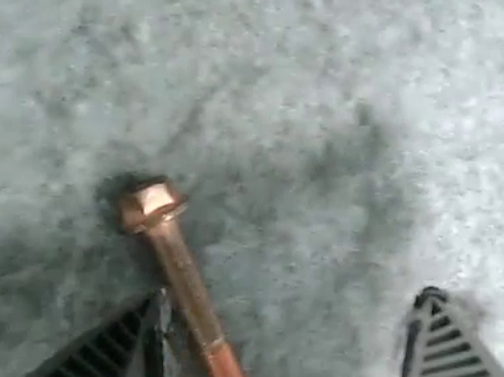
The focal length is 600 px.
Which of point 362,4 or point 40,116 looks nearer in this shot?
point 40,116

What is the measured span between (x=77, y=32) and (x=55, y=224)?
0.161 ft

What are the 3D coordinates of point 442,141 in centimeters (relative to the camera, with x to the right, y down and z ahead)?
(5.8, -1.4, 19.5)

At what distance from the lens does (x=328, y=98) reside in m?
0.179

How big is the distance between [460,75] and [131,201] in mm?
115

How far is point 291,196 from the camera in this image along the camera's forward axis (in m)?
0.173

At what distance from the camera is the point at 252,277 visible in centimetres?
16.6

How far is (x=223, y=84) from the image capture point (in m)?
0.165

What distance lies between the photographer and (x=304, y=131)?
0.574 ft

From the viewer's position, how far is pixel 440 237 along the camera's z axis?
194 millimetres

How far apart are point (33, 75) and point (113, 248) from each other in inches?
1.85

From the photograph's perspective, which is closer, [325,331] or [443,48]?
[325,331]

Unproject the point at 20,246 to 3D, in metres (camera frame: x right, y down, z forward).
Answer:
(-0.056, 0.014, 0.140)

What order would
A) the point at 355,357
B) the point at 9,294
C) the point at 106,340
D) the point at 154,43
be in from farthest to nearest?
the point at 355,357
the point at 154,43
the point at 9,294
the point at 106,340

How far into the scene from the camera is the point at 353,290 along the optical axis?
180 mm

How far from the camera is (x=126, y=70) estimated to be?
154 mm

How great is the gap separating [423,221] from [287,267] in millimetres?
49
